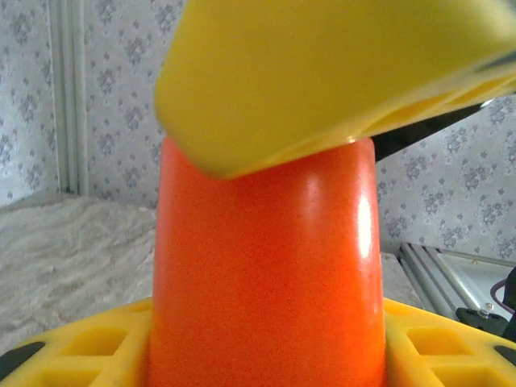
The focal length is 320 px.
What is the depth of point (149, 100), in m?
0.637
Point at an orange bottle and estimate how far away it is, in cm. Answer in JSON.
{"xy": [267, 265], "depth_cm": 5.4}
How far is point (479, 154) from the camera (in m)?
0.600
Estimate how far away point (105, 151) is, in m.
0.683
